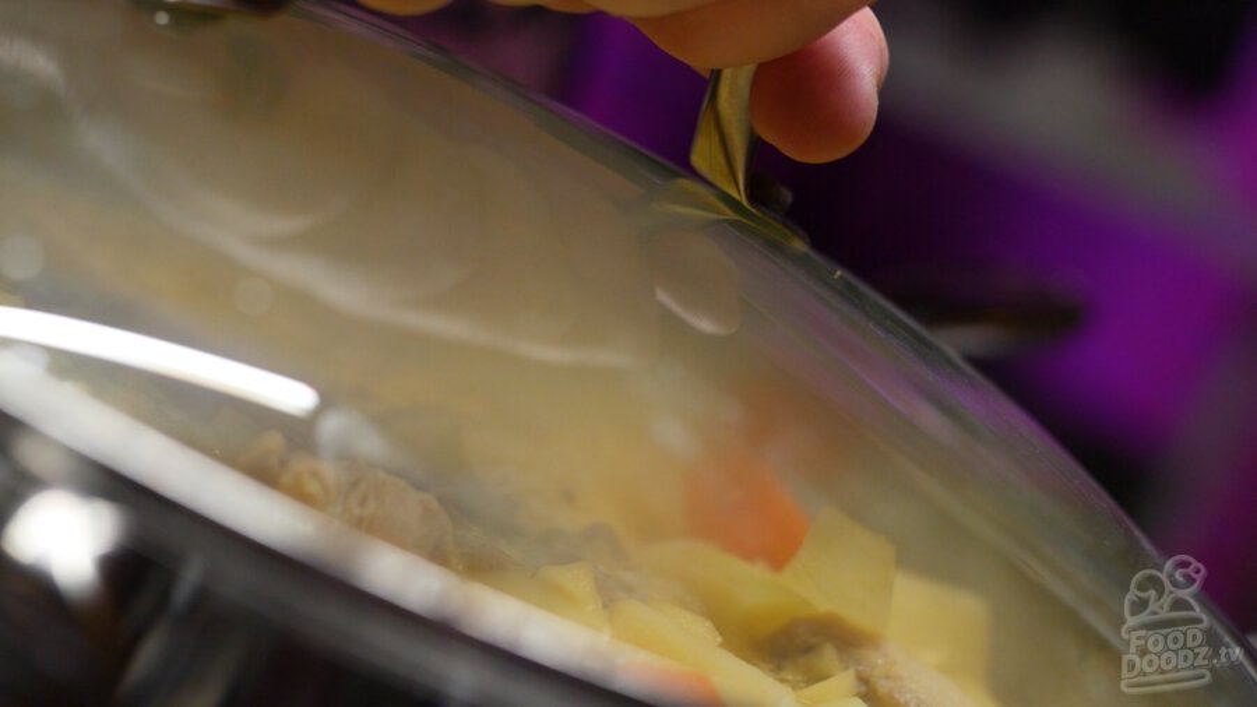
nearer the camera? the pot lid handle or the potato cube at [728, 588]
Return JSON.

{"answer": "potato cube"}

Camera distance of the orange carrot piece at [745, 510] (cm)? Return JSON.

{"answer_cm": 35.1}

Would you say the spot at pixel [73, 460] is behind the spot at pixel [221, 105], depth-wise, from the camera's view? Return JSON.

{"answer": false}

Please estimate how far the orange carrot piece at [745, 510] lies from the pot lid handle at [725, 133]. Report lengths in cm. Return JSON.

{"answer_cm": 10.5}

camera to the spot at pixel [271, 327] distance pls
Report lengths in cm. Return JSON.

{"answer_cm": 32.0}

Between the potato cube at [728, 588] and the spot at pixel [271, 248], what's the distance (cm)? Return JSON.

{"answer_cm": 9.4}

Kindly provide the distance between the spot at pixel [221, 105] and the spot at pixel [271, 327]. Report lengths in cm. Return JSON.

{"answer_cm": 5.8}

